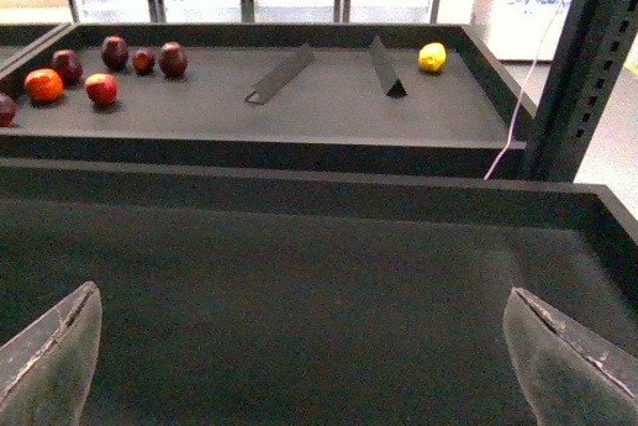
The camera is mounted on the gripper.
Imagine wiping the image blank with a sideways stroke beginning at the right border. Does the apple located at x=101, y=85 vanish ahead of the centre point?
No
With x increasing toward the image's left edge, which of the apple or the lemon has the smaller x?
The lemon
Should a centred tool travel away from or towards the left side of the frame to grab the lemon?
Away from
